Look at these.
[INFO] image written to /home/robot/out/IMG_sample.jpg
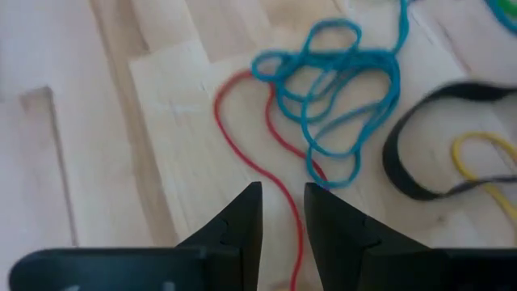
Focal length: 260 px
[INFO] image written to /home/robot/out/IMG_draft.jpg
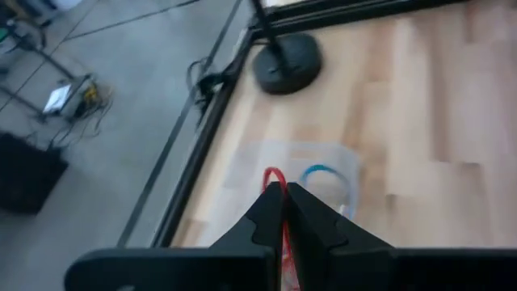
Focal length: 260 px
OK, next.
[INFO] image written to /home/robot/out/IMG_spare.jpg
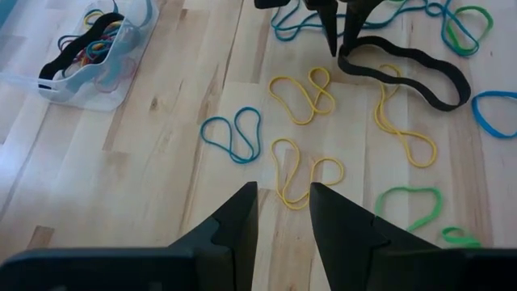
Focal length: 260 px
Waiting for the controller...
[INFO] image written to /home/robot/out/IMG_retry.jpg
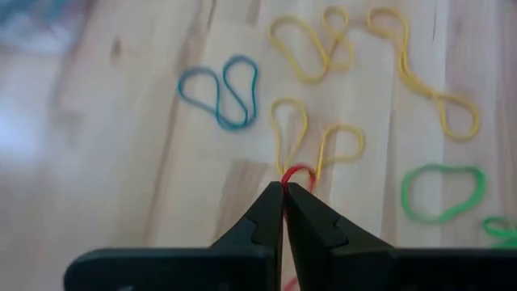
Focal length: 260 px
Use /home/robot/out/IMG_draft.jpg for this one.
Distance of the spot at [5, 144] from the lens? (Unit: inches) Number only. 73.1
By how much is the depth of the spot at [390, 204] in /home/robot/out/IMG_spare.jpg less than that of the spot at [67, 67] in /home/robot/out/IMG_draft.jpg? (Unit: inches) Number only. 115.5
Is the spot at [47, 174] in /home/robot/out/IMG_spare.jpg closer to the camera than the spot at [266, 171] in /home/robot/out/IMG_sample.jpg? no
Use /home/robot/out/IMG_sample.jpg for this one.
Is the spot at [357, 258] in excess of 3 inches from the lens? no
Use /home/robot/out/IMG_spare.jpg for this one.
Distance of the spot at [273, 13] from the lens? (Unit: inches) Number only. 14.1
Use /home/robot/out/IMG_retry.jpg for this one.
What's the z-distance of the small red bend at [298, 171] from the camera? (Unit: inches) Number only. 8.6
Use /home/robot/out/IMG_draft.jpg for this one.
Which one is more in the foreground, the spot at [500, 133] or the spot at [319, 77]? spot at [500, 133]
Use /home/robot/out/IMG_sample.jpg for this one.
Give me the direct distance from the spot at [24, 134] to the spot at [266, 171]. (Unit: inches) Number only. 5.0
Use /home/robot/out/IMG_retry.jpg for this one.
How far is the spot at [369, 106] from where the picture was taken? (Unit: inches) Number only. 9.0
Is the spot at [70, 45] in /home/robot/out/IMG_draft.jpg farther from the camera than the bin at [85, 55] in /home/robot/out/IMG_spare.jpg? yes
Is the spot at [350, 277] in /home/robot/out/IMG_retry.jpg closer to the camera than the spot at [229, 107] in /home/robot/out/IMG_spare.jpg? yes
